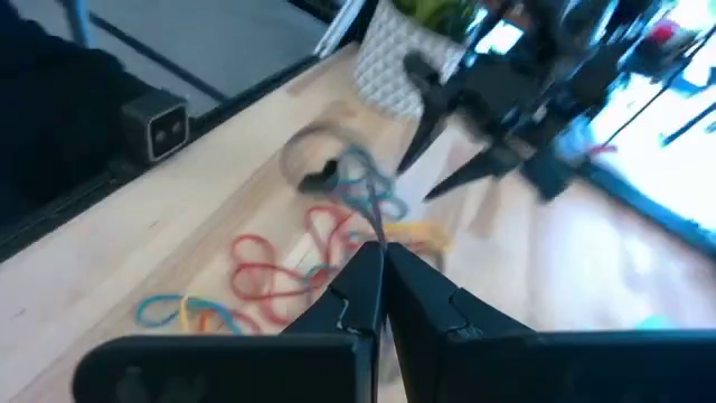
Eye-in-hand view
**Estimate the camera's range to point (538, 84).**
26.8 centimetres

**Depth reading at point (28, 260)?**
23.3 centimetres

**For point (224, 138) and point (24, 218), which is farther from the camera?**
point (224, 138)

